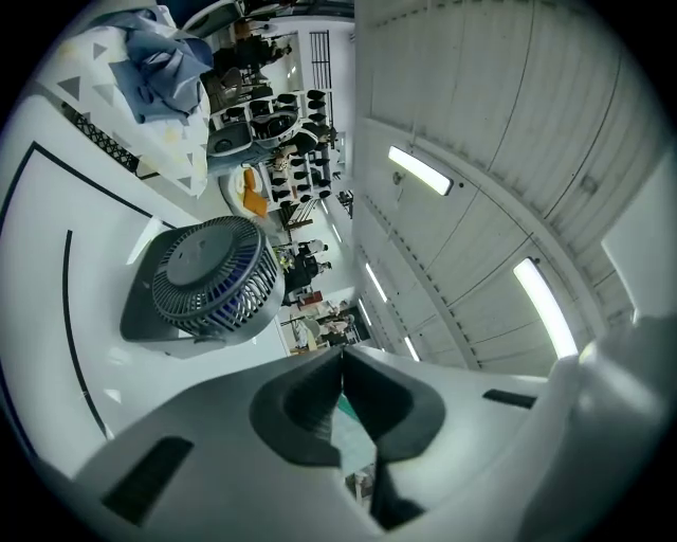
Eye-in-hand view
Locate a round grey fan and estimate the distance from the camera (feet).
x=206, y=278, 0.4 feet
